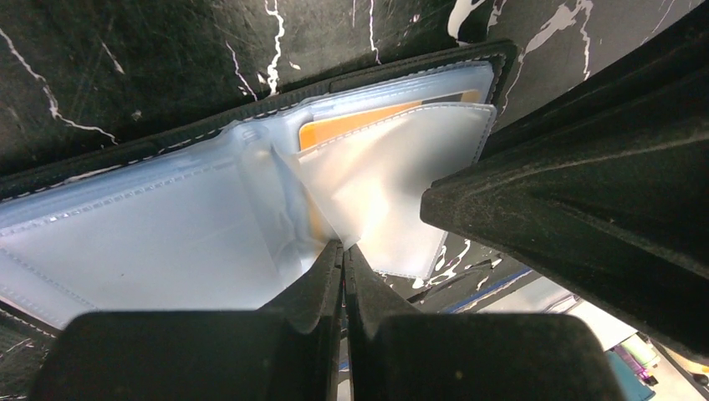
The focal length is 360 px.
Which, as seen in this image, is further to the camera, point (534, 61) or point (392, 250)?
point (392, 250)

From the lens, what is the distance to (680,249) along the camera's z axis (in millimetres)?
74

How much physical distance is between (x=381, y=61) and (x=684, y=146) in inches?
2.64

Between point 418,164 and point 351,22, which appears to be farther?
point 418,164

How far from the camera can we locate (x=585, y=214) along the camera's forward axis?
0.277 ft

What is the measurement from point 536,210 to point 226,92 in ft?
0.268

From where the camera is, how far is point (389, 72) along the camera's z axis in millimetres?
95

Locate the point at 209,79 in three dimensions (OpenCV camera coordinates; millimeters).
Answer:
(-30, -27, 79)

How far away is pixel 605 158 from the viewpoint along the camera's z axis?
0.072 metres

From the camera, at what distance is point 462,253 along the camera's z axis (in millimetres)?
238

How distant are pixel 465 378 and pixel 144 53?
0.252ft

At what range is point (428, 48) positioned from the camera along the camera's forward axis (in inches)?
3.92

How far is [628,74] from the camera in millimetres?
81

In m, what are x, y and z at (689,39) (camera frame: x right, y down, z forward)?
(0.070, -0.034, 0.074)

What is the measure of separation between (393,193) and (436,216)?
19 millimetres

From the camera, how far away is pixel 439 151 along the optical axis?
11.3 centimetres

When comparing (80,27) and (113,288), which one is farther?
(113,288)

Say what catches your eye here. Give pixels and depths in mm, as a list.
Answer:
- inner sleeves [150,225]: 90 mm
- smooth orange plastic card [351,124]: 98 mm
